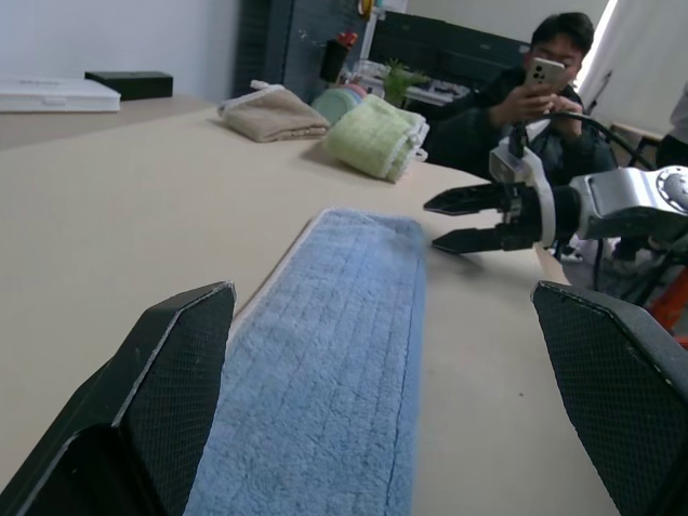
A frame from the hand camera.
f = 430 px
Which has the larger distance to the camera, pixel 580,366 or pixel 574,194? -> pixel 574,194
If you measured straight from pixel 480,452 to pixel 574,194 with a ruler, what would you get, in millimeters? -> 273 mm
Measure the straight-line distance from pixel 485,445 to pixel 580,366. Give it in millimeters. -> 168 mm
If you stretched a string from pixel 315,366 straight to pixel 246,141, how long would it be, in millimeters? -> 514 mm
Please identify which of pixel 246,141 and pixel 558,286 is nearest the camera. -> pixel 558,286
